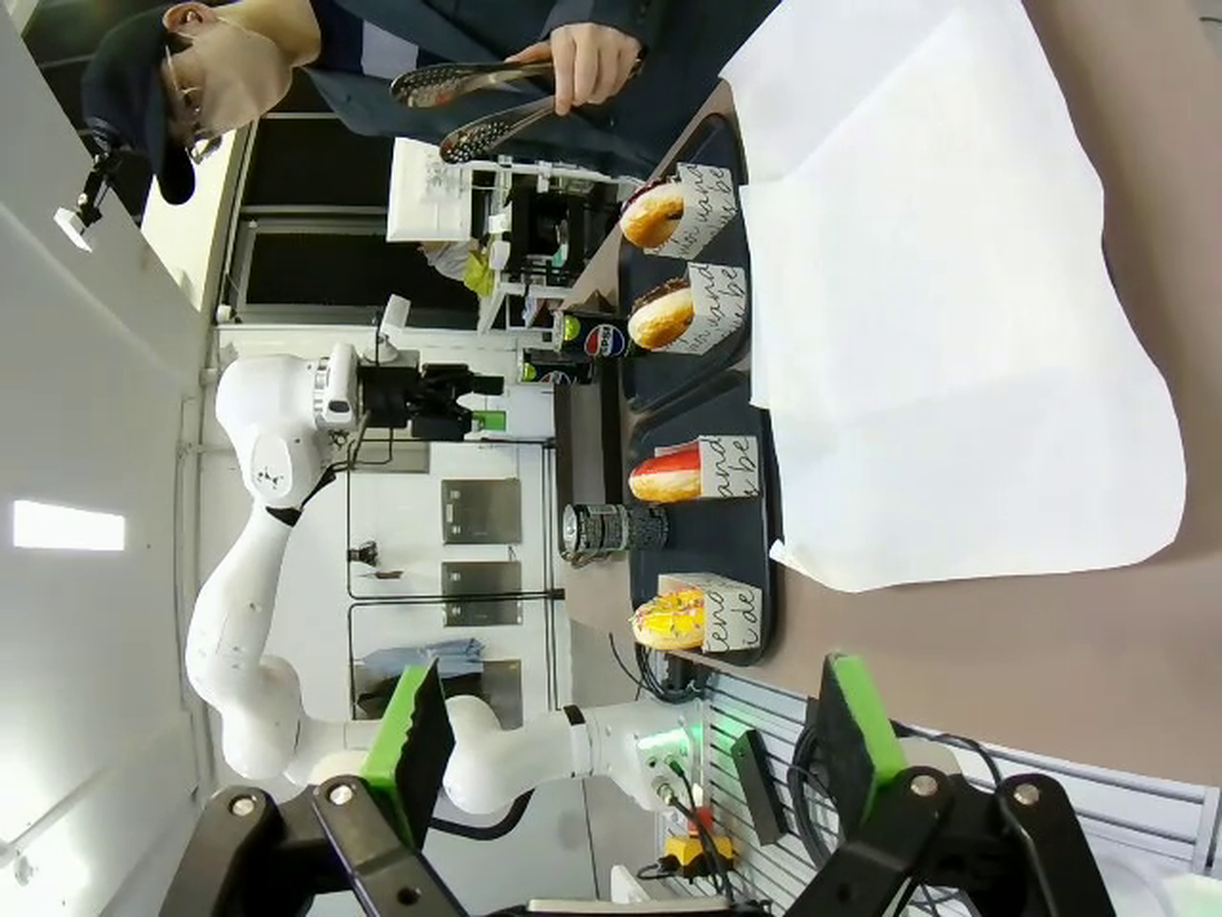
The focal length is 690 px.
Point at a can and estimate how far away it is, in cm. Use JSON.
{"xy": [541, 367], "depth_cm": 101.3}
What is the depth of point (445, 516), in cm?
351.7
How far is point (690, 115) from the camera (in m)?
0.736
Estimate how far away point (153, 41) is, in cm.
50.5
